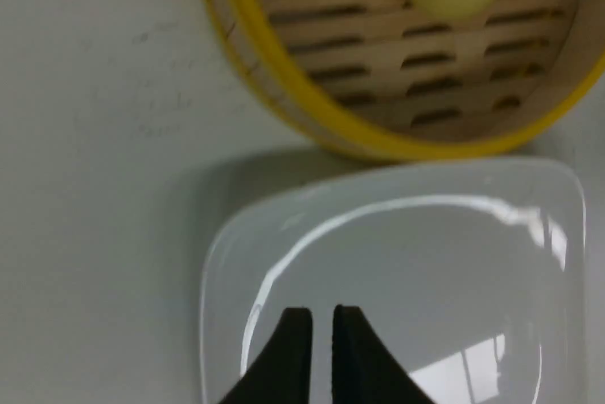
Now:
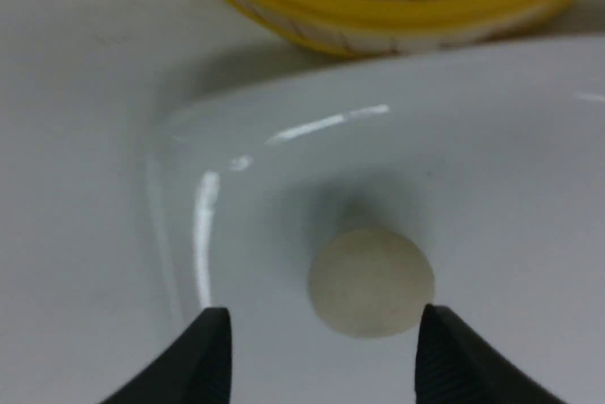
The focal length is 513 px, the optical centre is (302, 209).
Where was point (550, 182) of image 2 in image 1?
[478, 240]
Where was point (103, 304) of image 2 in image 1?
[122, 370]
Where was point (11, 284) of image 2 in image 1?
[19, 364]
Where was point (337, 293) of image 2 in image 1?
hidden
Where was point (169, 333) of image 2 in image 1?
[187, 387]
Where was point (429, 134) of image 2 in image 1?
[406, 210]
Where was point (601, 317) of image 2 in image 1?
[505, 329]
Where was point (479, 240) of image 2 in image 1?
[434, 284]
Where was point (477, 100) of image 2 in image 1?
[437, 186]
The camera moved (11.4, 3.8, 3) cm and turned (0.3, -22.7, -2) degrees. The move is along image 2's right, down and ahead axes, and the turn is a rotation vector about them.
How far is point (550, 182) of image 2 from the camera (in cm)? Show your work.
Same point in image 1: (478, 240)
Lens distortion: small
With the camera's turn undone = (478, 240) rotated by (-0.3, 22.7, 2) degrees = (756, 263)
Parallax in x = 756 - 550 = 206 px
Pixels from centre = 756 - 302 = 454 px
Depth = (focal length × move right - pixels from centre × move ahead) / parallax = (513 × 11.4 - 454 × 3) / 206 = (5848.2 - 1362) / 206 = 4486.2 / 206 = 21.8 cm
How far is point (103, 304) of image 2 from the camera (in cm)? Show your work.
Same point in image 1: (122, 370)
Lens distortion: small
With the camera's turn undone = (122, 370) rotated by (-0.3, 22.7, 2) degrees = (327, 361)
Parallax in x = 327 - 103 = 224 px
Pixels from centre = 327 - 302 = 25 px
Depth = (focal length × move right - pixels from centre × move ahead) / parallax = (513 × 11.4 - 25 × 3) / 224 = (5848.2 - 75) / 224 = 5773.2 / 224 = 25.8 cm
